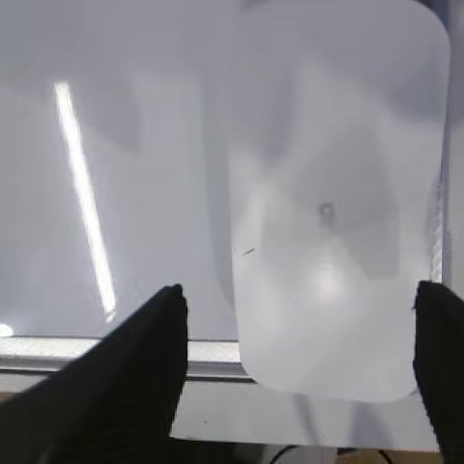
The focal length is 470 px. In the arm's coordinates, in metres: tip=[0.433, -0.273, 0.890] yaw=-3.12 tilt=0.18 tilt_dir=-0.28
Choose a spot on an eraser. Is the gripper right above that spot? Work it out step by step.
Eraser: pixel (334, 193)
Where the gripper would land: (310, 267)
Offset right in the image ≈ 0.007 m
Offset up in the image ≈ 0.024 m
Image right, in the arm's axes = (cos(yaw), sin(yaw)) = (cos(-3.12), sin(-3.12)) = (-1.000, -0.022)
Image up, in the arm's axes = (-sin(yaw), cos(yaw)) = (0.022, -1.000)
Move = offset right × image right + offset up × image up = 0.007 × (-1.000, -0.022) + 0.024 × (0.022, -1.000) = (-0.006, -0.024) m
Goal = tip + move = (0.433, -0.273) + (-0.006, -0.024) = (0.427, -0.297) m
Length of the move = √((-0.006)² + (-0.024)²) = 0.025 m
Lined up (within 0.02 m)? 0.025 ≥ 0.02, so no
